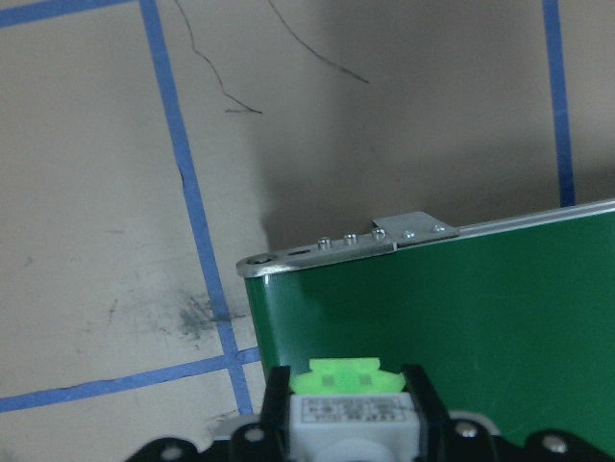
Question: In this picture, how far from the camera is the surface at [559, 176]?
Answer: 11.6 inches.

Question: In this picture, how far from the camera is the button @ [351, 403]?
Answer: 4.9 inches.

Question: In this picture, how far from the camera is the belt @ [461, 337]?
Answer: 9.3 inches.

